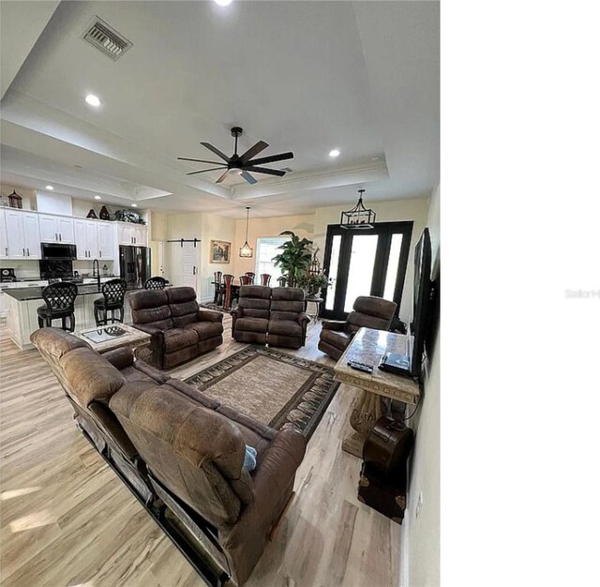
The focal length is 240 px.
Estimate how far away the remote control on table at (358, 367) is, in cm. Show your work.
Opposite edges: (347, 363), (373, 370)
Physical span ≈ 20.7 cm
Apparent span = √((373 - 347)² + (370 - 363)²) = 27 px
Distance = focal length × physical span / apparent span = 240 × 20.7 / 27 = 184.0 cm
